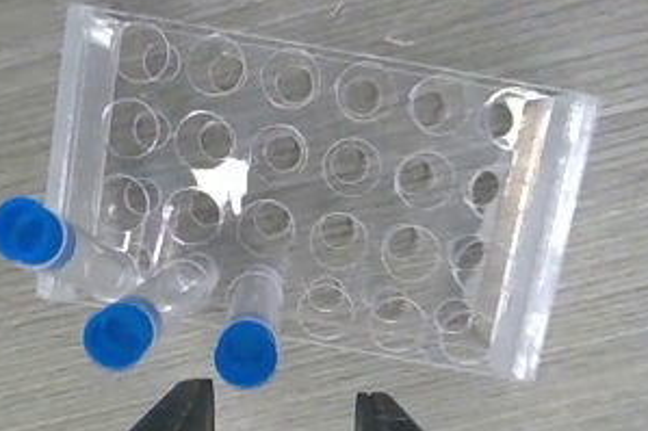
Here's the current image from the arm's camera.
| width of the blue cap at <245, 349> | 1.2 cm. |
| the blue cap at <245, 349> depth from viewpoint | 16.9 cm. |
